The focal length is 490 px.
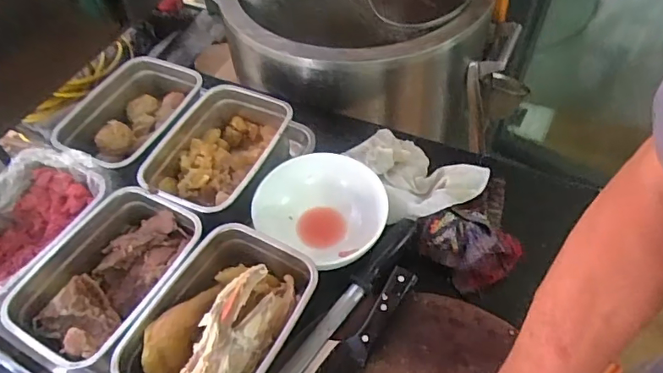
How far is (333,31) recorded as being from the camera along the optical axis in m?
0.89

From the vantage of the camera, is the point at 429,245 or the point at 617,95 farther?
the point at 617,95

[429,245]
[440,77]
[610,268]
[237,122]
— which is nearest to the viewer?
[610,268]

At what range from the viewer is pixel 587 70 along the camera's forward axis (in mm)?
1621

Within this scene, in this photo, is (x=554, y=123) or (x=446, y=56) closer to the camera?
(x=446, y=56)

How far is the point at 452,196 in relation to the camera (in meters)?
0.65

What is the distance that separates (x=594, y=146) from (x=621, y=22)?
0.49 m

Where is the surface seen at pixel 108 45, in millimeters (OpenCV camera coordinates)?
(-804, -510, 1771)

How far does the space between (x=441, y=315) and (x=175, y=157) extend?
41.4cm

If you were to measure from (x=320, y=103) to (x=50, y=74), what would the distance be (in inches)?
52.78

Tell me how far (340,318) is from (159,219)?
0.26 meters

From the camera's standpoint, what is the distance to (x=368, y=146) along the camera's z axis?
74.7 cm

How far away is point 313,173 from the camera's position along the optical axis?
2.187 feet

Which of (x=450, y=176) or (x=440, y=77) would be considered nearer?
(x=450, y=176)

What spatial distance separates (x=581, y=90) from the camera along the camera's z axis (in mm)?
1639

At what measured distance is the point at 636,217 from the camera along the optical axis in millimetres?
361

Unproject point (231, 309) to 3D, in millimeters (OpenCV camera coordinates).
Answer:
(-102, 125, 501)

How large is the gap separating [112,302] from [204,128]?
27.9 cm

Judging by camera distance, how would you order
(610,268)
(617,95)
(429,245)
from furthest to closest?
(617,95)
(429,245)
(610,268)

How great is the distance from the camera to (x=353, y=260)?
1.946ft

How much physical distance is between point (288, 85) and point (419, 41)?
222 millimetres

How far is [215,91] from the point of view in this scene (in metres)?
0.72

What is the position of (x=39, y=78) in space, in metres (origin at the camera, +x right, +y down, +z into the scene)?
(-1.017, -0.377, 1.705)
